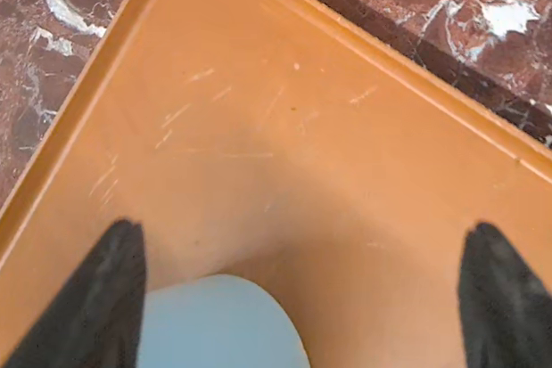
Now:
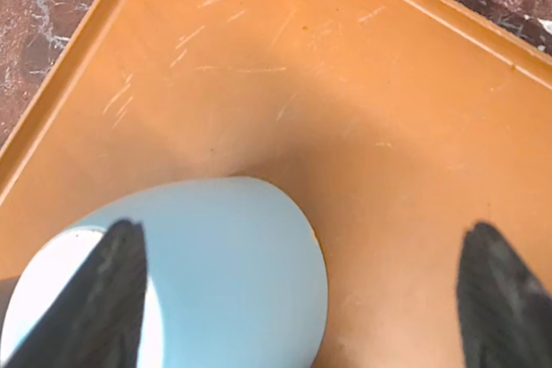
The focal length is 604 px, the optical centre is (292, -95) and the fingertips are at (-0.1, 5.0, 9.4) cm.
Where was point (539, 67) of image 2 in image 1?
[545, 163]
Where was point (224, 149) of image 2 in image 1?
[209, 242]
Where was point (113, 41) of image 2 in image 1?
[100, 117]
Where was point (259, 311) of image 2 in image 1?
out of view
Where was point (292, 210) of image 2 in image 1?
[279, 316]
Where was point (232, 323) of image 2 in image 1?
out of view
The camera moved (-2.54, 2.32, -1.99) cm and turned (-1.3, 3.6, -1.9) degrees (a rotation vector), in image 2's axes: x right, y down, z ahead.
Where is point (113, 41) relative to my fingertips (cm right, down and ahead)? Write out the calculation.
Match in image 1: (100, 117)
Lens distortion: small
Corrected for the turn = (100, 117) rotated by (1.3, -3.6, 1.9) degrees = (52, 99)
Disparity in x = 52 − 113 = -61 px
Pixels from centre = 52 − 292 = -240 px
Depth = (focal length × move right − pixels from centre × move ahead) ÷ disparity = (604 × (-2.54) − (-240) × (-1.99)) ÷ (-61) = (-1534.16 − 477.6) ÷ (-61) = -2011.76 ÷ (-61) = 33.0 cm
Right of the camera ≈ -9.8 cm
Down from the camera ≈ 7.0 cm
Offset = (right, down, depth) − fingertips = (-9.8, 7.0, 33.0) − (-0.1, 5.0, 9.4) = (-9.7, 2.0, 23.6) cm
Is that point where the fingertips would close? no
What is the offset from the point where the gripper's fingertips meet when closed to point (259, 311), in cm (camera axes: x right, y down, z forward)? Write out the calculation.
Match in image 1: out of view, so can't triangulate
Estimated depth ≈ 20.5 cm
Right of the camera ≈ -1.1 cm
Down from the camera ≈ 12.9 cm
Offset = (right, down, depth) − fingertips = (-1.1, 12.9, 20.5) − (-0.1, 5.0, 9.4) = (-1.0, 7.9, 11.1) cm
Is that point where the fingertips would close? no
